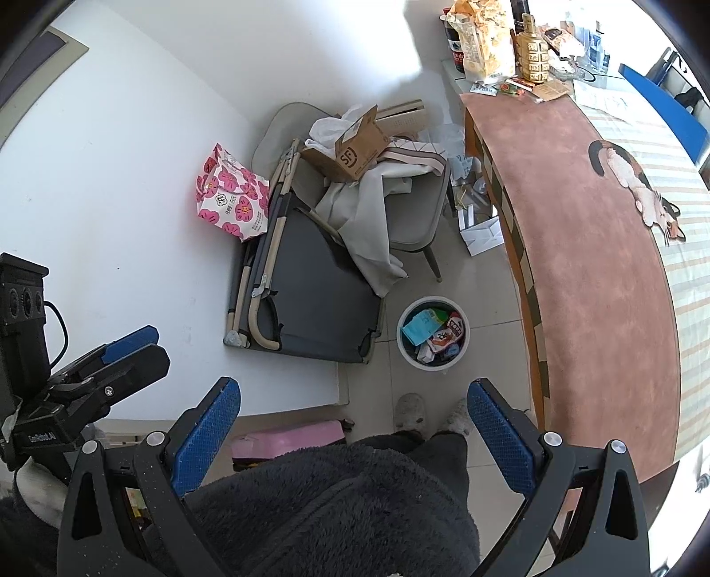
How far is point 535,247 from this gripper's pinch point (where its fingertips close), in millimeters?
419

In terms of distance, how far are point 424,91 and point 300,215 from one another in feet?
2.061

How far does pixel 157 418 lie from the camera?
0.414 meters

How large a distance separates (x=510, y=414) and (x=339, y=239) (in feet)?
2.788

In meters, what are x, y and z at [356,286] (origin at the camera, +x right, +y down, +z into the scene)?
(0.013, -0.052, 1.041)

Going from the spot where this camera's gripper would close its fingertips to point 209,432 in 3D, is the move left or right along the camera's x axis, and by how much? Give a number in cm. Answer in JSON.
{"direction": "left", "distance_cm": 5.2}

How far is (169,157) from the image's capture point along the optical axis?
1.641 feet

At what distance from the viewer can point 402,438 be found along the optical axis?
779 mm

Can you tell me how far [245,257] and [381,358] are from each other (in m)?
0.752

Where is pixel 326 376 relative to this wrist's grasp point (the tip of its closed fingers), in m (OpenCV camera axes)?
(-0.111, 0.273, 0.956)

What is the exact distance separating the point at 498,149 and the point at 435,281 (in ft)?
2.502

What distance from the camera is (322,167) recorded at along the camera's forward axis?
787 mm

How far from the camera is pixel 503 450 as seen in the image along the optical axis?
7.3 cm

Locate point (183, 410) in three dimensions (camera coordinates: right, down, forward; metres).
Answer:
(-0.375, 0.243, 0.480)

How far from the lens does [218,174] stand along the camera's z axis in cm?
52.5

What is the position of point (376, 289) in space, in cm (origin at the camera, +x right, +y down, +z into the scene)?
(9.6, -4.9, 116.9)

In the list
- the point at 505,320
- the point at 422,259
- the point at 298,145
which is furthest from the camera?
the point at 422,259

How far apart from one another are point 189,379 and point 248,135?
0.814 metres

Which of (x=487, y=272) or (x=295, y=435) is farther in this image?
(x=487, y=272)

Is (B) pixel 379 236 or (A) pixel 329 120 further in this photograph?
(B) pixel 379 236

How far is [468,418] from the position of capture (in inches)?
35.74

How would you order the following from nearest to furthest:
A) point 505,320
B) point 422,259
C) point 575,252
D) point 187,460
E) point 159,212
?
point 187,460
point 575,252
point 159,212
point 505,320
point 422,259

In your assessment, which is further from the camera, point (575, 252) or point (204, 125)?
point (204, 125)

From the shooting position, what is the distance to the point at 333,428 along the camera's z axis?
1015 mm

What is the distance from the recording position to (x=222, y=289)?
0.657 m

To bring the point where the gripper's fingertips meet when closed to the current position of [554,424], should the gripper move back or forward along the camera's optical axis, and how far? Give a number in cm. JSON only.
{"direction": "forward", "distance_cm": 19.2}

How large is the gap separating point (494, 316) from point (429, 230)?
1.673 ft
